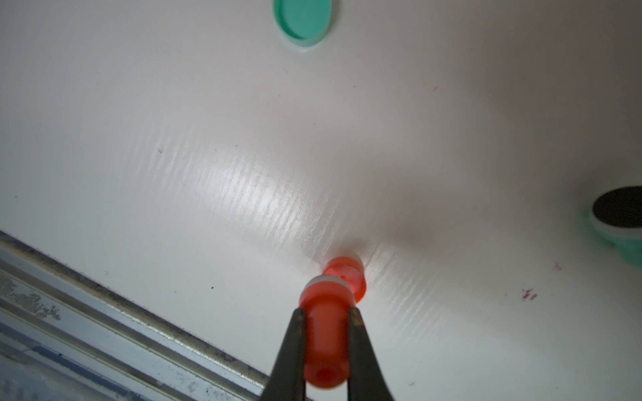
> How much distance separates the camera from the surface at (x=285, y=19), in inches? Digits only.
4.2
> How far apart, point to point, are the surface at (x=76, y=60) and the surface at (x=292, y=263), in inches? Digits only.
6.0
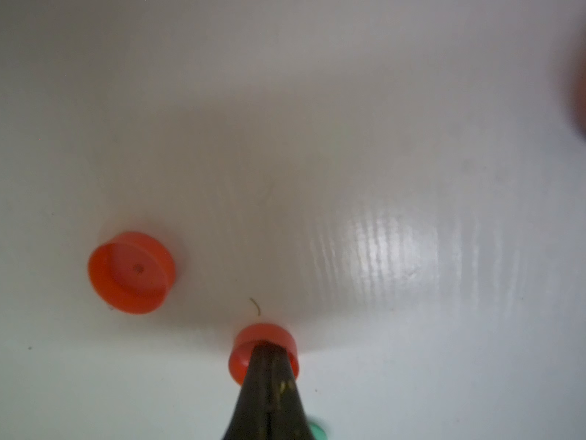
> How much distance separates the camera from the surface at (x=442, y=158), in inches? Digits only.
2.8
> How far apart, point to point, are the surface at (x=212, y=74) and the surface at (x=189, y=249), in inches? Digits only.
2.0
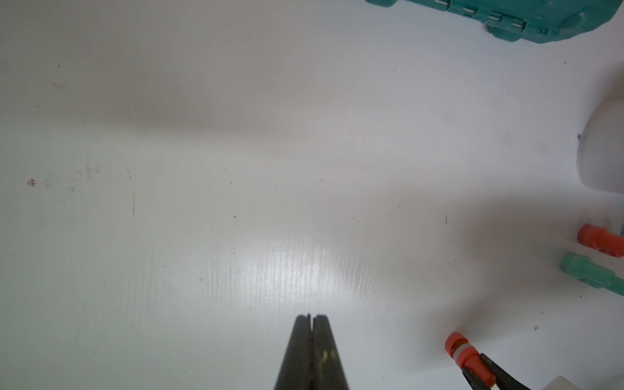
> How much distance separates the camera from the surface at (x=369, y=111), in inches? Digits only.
7.9
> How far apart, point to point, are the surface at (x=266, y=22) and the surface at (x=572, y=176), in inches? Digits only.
14.2
